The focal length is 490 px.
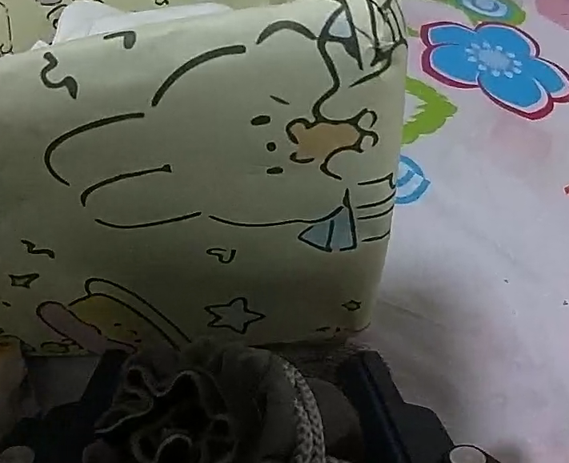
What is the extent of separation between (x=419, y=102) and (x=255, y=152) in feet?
0.475

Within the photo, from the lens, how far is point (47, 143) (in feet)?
0.216

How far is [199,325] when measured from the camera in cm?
11.7

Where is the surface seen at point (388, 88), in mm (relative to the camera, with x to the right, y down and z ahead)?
(15, -20, 68)

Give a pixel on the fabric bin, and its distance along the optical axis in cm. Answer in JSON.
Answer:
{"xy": [85, 171], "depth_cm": 7.1}

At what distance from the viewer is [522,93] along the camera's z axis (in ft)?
0.656

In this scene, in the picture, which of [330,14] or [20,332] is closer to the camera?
[330,14]

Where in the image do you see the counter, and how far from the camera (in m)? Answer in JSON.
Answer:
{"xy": [525, 251], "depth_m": 0.149}

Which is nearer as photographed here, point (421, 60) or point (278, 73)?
point (278, 73)

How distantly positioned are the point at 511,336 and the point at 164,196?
0.108m

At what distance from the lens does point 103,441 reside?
0.247 ft

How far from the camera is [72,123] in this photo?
64 millimetres

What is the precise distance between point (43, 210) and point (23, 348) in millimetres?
65

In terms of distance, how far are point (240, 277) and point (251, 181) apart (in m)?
0.029

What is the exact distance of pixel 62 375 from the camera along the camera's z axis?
131mm

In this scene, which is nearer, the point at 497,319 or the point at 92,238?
the point at 92,238

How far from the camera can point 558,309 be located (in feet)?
0.444

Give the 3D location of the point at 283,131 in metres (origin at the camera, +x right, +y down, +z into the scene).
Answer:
(0.000, -0.014, 0.070)

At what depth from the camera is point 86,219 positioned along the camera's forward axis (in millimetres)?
81
